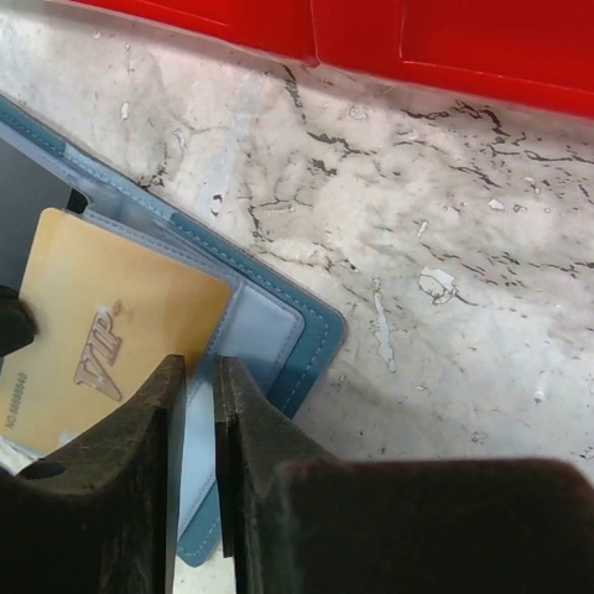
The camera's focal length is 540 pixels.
1. Of two statements, 'the tan-gold credit card at (125, 308) is left of the centre' and 'the tan-gold credit card at (125, 308) is right of the centre', which is true, the second or the first?
the first
2. If the blue card holder at (12, 172) were shoved to the left across the picture, would it head toward the middle or the edge?
the edge
